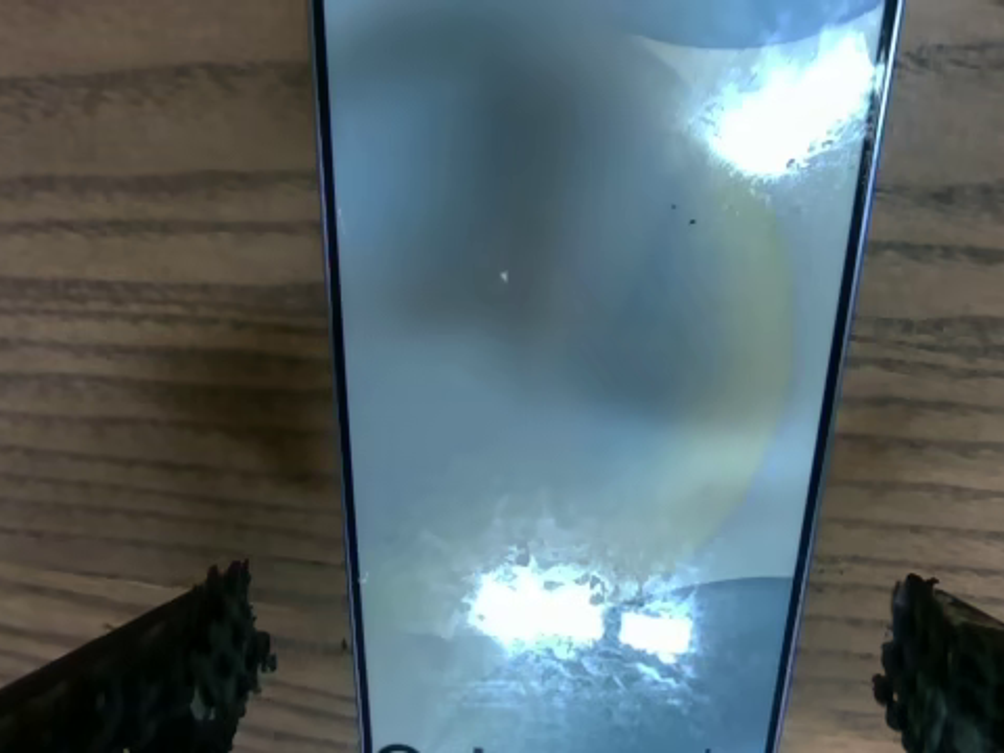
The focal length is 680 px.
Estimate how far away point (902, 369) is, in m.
0.109
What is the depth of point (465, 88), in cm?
9.1
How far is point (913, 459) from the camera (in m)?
0.114
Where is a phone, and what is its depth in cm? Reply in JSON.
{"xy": [601, 155], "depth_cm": 9.3}
